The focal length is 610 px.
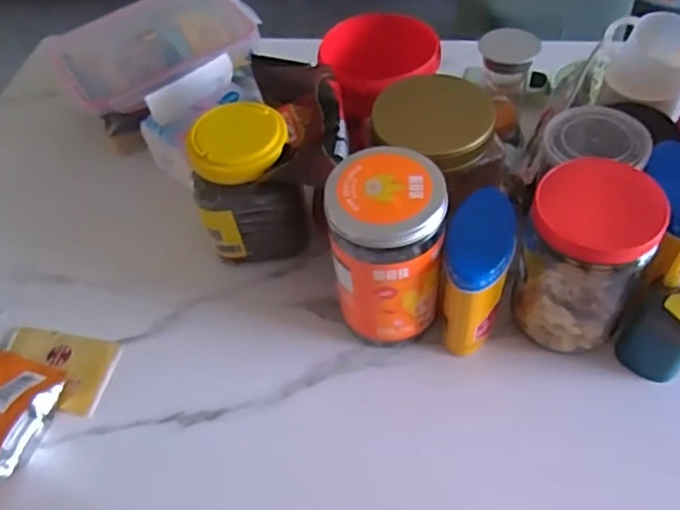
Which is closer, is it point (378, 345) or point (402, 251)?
point (402, 251)

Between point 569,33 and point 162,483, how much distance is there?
106.0cm

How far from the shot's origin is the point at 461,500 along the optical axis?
60.3 cm

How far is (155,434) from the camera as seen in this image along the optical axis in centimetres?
55.4

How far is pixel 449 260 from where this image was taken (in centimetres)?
49.7

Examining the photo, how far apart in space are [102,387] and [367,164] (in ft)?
1.097

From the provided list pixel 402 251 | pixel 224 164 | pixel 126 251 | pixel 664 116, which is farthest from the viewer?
pixel 126 251

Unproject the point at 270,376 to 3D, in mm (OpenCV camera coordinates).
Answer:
(-68, 117, 596)

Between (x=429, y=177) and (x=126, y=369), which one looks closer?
(x=429, y=177)

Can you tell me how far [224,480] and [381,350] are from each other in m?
0.186

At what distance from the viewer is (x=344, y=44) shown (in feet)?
2.241

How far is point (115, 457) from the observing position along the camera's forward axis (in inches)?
21.31

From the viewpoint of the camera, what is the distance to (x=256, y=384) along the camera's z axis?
0.595m

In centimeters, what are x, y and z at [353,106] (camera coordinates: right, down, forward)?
(1.5, -15.9, 65.8)

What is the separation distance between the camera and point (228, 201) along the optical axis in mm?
585

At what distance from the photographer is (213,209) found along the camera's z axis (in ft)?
1.941

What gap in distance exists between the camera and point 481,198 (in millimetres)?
507

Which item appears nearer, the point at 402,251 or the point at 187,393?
the point at 402,251

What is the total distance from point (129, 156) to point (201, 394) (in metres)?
0.339

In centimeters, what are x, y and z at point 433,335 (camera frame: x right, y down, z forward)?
(9.0, 7.8, 59.5)

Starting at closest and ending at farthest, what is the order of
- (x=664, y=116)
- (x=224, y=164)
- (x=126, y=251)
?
(x=224, y=164)
(x=664, y=116)
(x=126, y=251)

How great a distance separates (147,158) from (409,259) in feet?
1.403

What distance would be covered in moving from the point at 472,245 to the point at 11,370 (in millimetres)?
453
